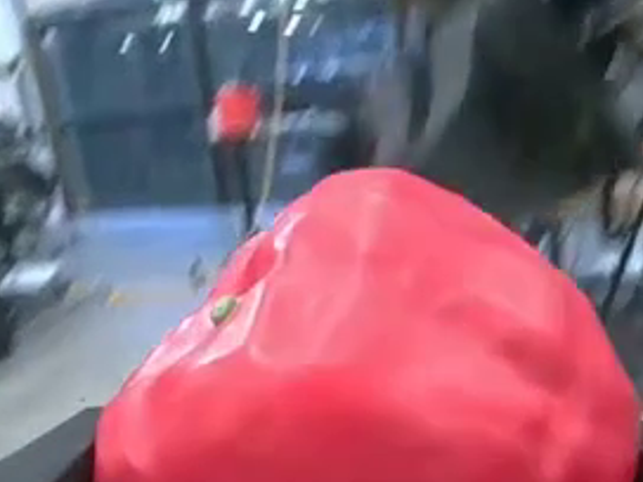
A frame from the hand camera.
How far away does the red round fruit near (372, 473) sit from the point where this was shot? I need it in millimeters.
Around 72 millimeters.

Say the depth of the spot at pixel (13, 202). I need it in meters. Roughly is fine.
Around 4.42 meters.

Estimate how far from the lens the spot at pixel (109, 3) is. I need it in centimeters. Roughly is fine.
Around 510 centimeters.

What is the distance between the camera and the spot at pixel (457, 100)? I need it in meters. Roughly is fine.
Around 0.19 meters.

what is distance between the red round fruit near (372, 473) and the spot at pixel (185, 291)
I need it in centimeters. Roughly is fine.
Around 419 centimeters.

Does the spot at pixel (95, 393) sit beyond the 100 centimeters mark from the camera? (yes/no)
Yes.

